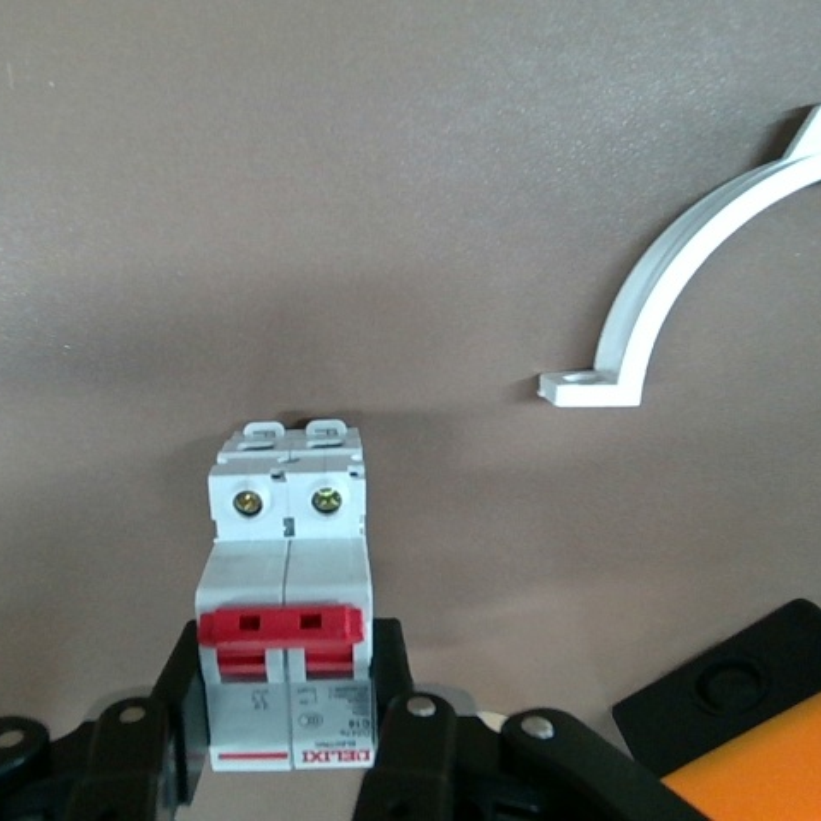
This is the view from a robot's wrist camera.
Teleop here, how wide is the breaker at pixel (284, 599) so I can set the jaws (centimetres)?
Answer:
approx. 3.6 centimetres
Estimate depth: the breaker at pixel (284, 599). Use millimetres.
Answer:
approx. 134 millimetres
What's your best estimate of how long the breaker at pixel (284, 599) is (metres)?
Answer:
approx. 0.085 metres
